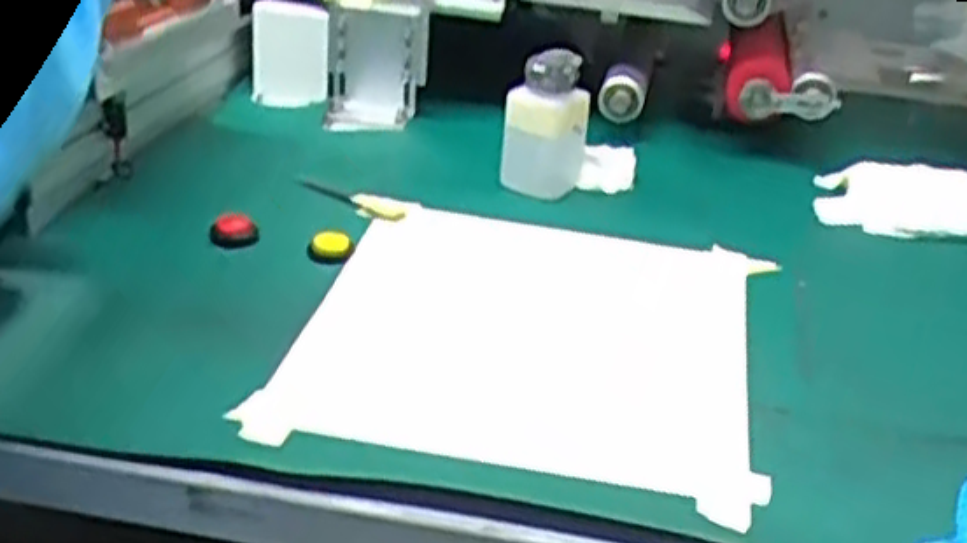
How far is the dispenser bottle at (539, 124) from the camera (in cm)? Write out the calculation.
Edges: (552, 48), (539, 199)
True span ≈ 13.4 cm
Apparent span = √((552 - 539)² + (199 - 48)²) = 152 px
Focal length ≈ 1100 px
Distance from the camera = focal length · true span / apparent span = 1100 · 13.4 / 152 = 97.0 cm
